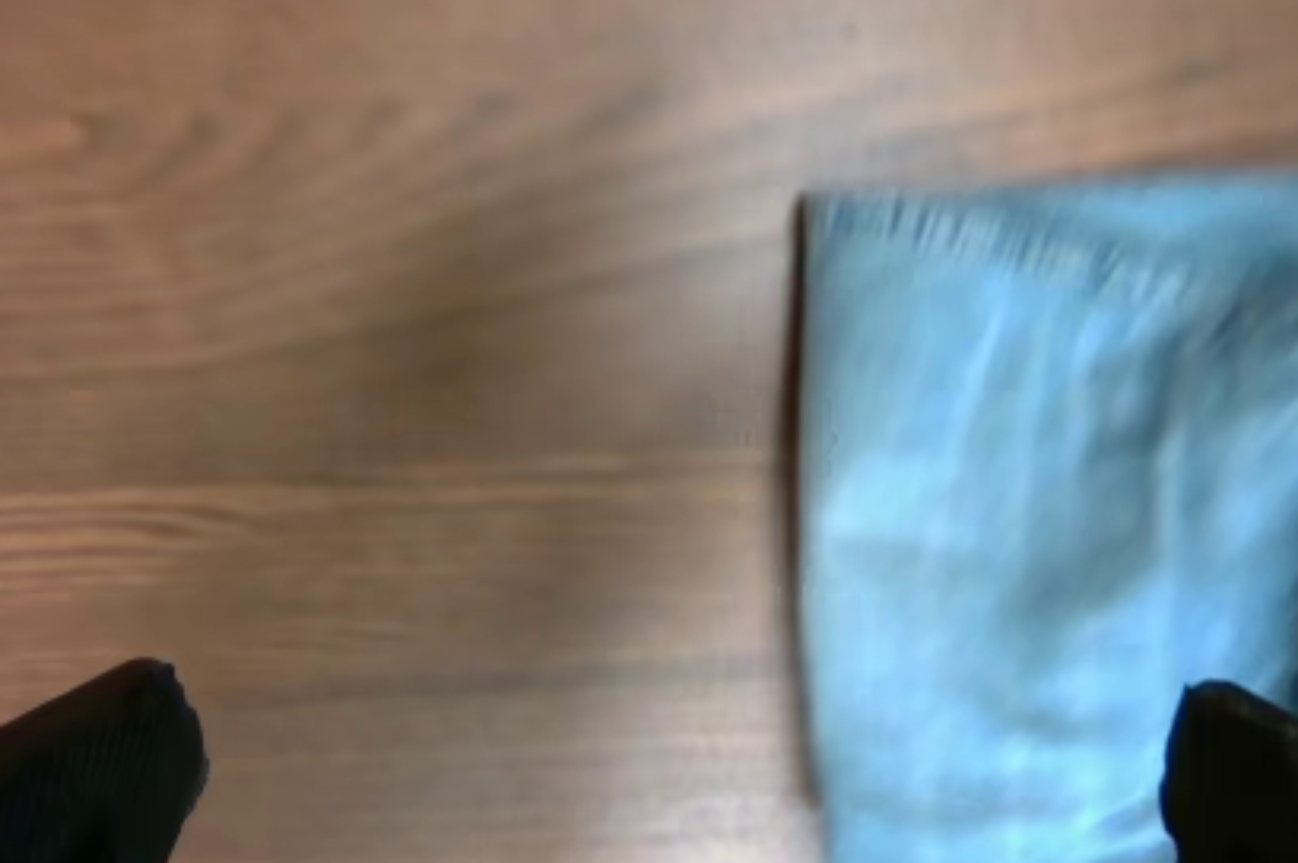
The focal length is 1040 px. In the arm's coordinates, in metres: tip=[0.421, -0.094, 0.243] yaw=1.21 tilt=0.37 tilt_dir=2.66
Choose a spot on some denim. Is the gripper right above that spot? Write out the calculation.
Denim: at (1112, 353)
Going straight down, the gripper lands at: (643, 386)
Gap right in the picture ≈ 0.160 m
Gap up in the picture ≈ 0.012 m
Picture right, in the arm's axes = (cos(yaw), sin(yaw)) = (cos(1.21), sin(1.21)) = (0.353, 0.936)
Picture up, in the arm's axes = (-sin(yaw), cos(yaw)) = (-0.936, 0.353)
Move = gap right · picture right + gap up · picture up = 0.160 · (0.353, 0.936) + 0.012 · (-0.936, 0.353) = (0.045, 0.154) m
Target = tip + move = (0.421, -0.094) + (0.045, 0.154) = (0.466, 0.060) m
Length of the move = √(0.045² + 0.154²) = 0.160 m
Lined up (within 0.02 m)? 0.160 ≥ 0.02, so no
